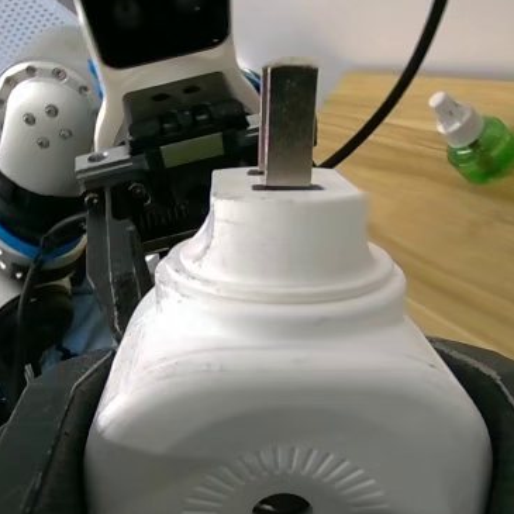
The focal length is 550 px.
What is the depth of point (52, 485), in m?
0.06
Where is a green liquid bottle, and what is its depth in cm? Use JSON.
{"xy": [483, 148], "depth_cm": 41.2}
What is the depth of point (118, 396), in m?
0.07
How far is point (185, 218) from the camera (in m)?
0.19
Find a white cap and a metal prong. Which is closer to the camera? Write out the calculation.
White cap: at (462, 124), depth ≈ 40.3 cm
Metal prong: at (289, 79), depth ≈ 7.3 cm
Comparison: 7.3 < 40.3
Closer: metal prong
